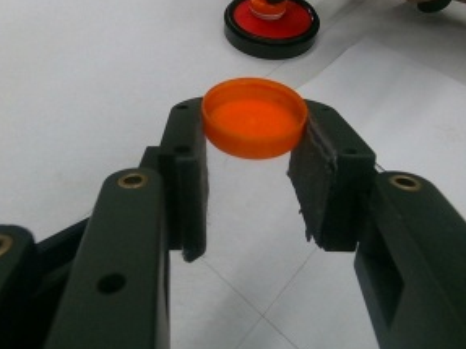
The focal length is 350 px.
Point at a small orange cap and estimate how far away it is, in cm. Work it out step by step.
Pixel: (255, 117)
Endpoints: (203, 118), (307, 118)
Apparent span = 307 − 203 = 104 px
Actual span ≈ 3.1 cm
Depth = focal length × actual span ÷ apparent span = 350 × 3.1 ÷ 104 = 10.4 cm
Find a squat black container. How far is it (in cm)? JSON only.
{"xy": [271, 25], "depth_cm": 24.8}
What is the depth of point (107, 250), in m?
0.060
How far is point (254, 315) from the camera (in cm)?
14.6
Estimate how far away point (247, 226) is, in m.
0.170
